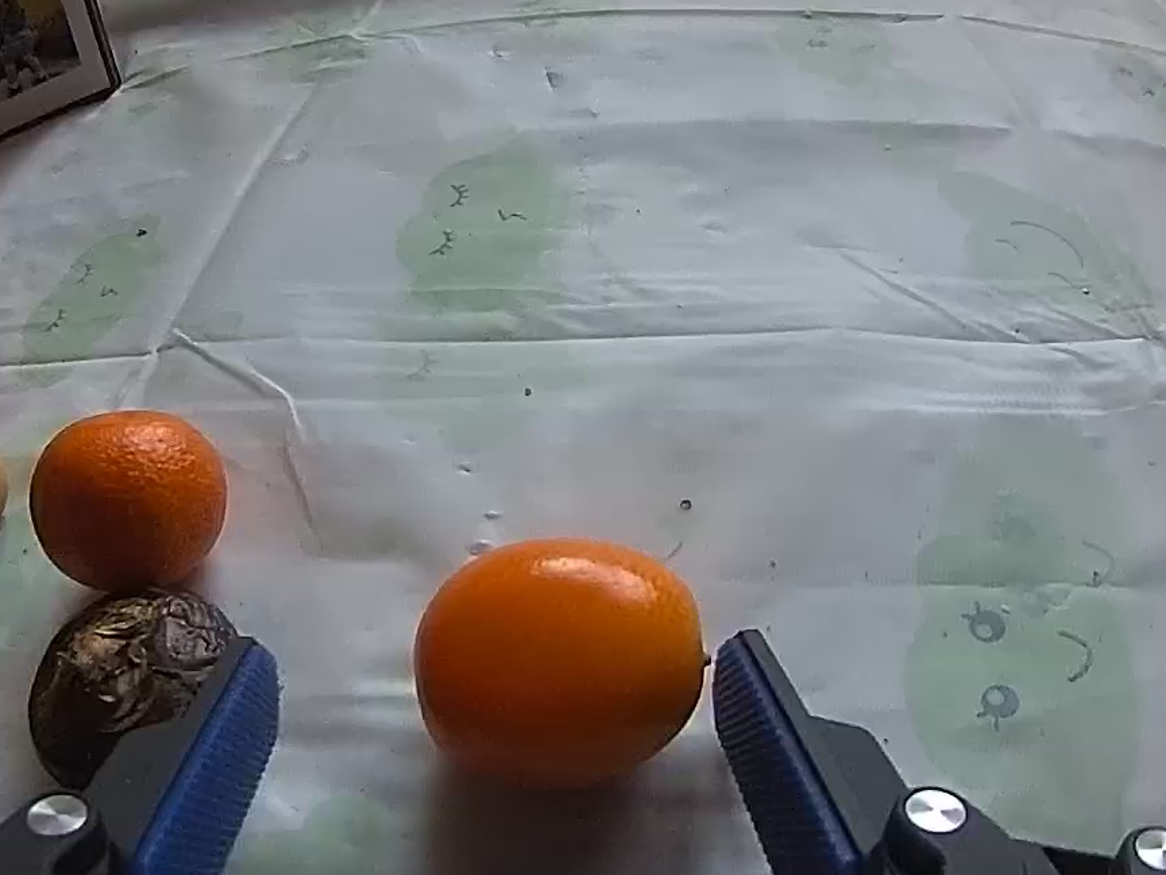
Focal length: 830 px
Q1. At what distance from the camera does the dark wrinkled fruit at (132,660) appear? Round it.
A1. I'd estimate 5 inches.

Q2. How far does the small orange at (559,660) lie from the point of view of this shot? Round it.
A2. It's about 4 inches away.

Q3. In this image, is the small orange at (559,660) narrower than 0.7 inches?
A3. nope

